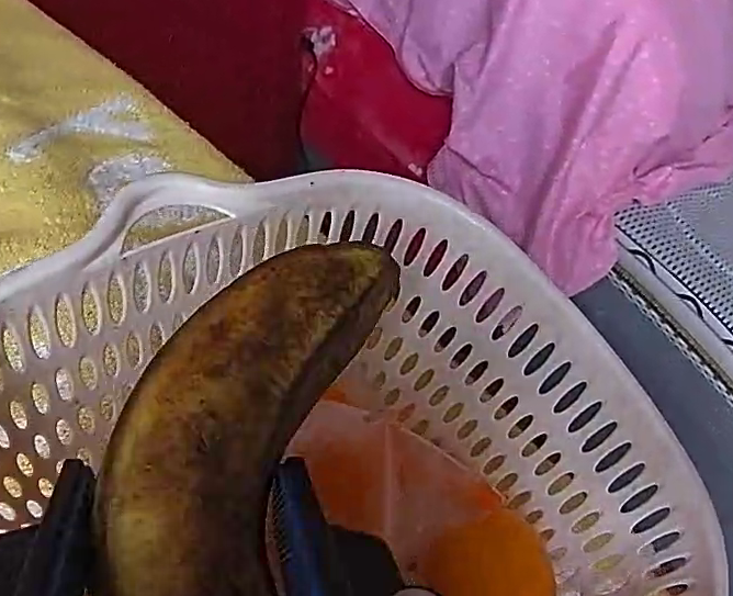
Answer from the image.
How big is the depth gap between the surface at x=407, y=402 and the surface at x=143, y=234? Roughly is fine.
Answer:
about 6 cm
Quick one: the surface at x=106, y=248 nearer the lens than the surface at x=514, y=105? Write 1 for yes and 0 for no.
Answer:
1
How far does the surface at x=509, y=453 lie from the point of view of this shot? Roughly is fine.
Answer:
about 19 cm
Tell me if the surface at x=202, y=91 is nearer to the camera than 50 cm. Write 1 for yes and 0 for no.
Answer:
0
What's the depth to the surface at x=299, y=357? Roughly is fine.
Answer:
about 12 cm
